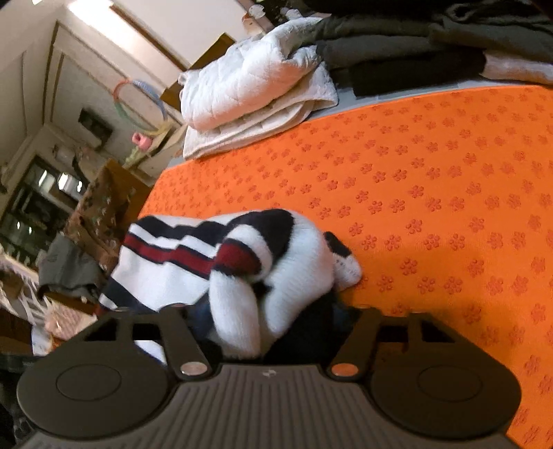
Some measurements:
How far away does the spot at (333,99) sit from the point where this was shot?
approx. 27.2 cm
What depth would a depth sensor at the camera report for the orange cover seen at (432,190)?
approx. 15.9 cm
